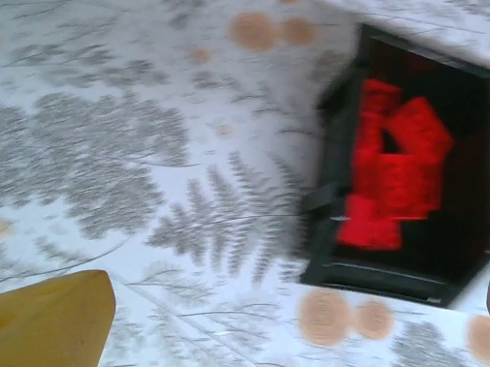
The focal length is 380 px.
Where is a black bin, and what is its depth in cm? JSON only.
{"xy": [397, 277], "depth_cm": 25.8}
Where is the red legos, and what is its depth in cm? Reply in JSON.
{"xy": [397, 166], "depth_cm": 28.7}
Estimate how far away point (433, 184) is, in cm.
31.2
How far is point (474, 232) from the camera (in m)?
0.267
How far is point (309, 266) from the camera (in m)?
0.248
